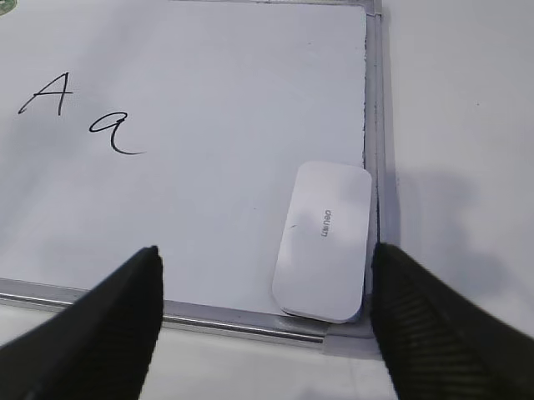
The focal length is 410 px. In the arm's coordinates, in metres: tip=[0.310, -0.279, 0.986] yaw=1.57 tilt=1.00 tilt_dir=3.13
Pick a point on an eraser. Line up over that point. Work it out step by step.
Eraser: at (325, 240)
Spot straight below the gripper: (252, 375)
Offset right in the image ~ 0.053 m
Offset up in the image ~ 0.086 m
Image right, in the arm's axes = (cos(yaw), sin(yaw)) = (cos(1.57), sin(1.57)) = (0.001, 1.000)
Image up, in the arm's axes = (-sin(yaw), cos(yaw)) = (-1.000, 0.001)
Move = offset right * image right + offset up * image up = 0.053 * (0.001, 1.000) + 0.086 * (-1.000, 0.001) = (-0.086, 0.053) m
Goal = tip + move = (0.310, -0.279) + (-0.086, 0.053) = (0.224, -0.226) m
Distance to move = sqrt((-0.086)**2 + 0.053**2) = 0.101 m
Lined up already (within 0.02 m)? 0.101 >= 0.02, so no
